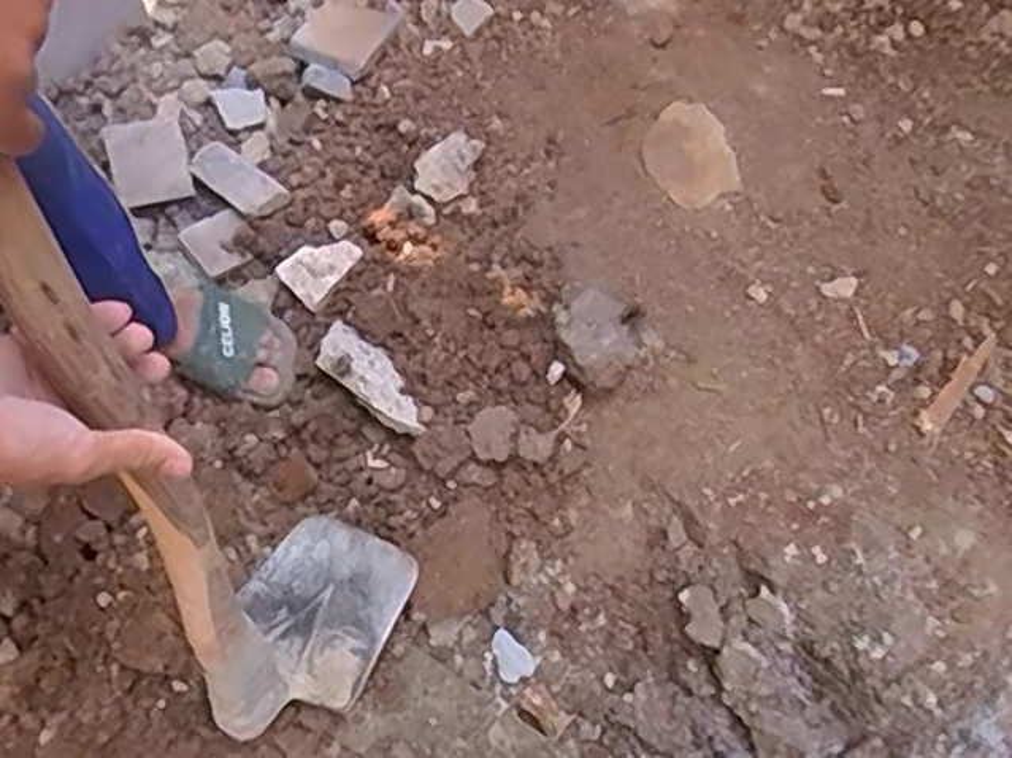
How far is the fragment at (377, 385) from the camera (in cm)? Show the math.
Opposite edges: (322, 338), (425, 428)
Actual span ≈ 15.0 cm
Span in pixels = √((425 - 322)² + (428 - 338)²) = 137 px
Focal length ≈ 920 px
Depth = focal length · actual span / span in pixels = 920 · 15.0 / 137 = 100.7 cm
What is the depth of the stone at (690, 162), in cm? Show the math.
Opposite edges: (666, 106), (713, 202)
Actual span ≈ 12.3 cm
Span in pixels = √((713 - 666)² + (202 - 106)²) = 107 px
Depth = focal length · actual span / span in pixels = 920 · 12.3 / 107 = 105.8 cm
